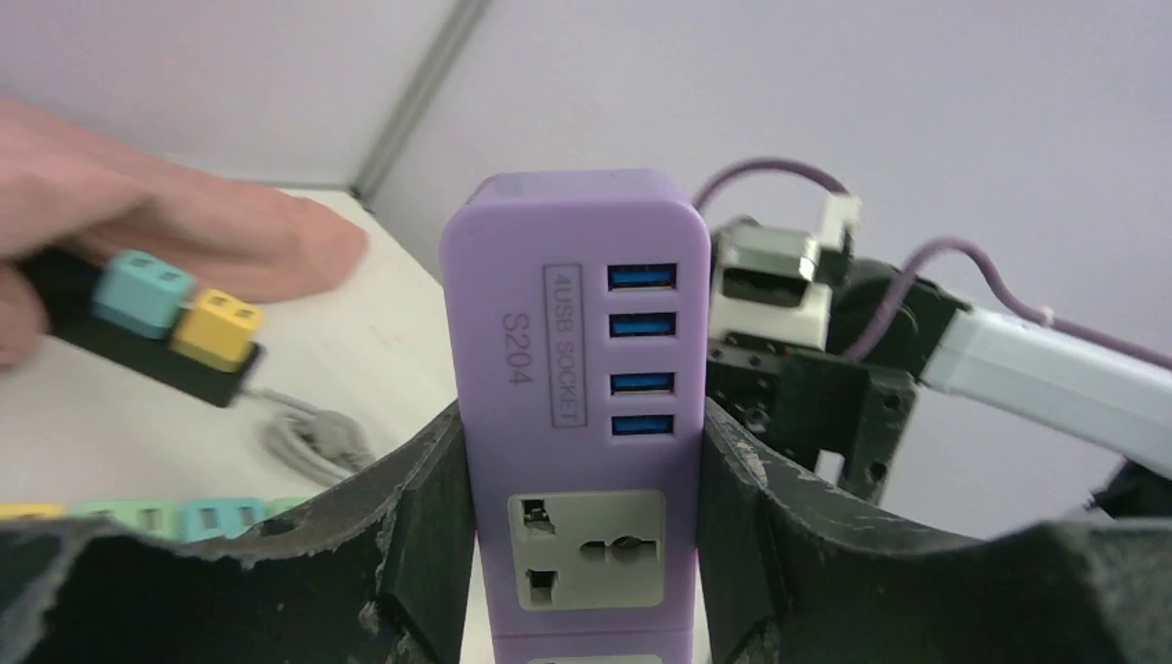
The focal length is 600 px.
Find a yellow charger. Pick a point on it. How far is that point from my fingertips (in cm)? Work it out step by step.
Where the fingertips would meet: pixel (587, 409), depth ≈ 14.9 cm
Yellow charger: pixel (217, 328), depth ≈ 40.2 cm
Ahead = object depth - fingertip depth = 40.2 - 14.9 = 25.3 cm
Right of the fingertips ≈ -25.4 cm
Down from the fingertips ≈ -2.2 cm
Straight-line distance = sqrt(ahead^2 + right^2 + down^2) = sqrt(25.3^2 + (-25.4)^2 + (-2.2)^2) = 35.9 cm
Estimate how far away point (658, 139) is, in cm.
73.1
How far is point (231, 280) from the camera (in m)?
0.508
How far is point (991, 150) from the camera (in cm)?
61.9
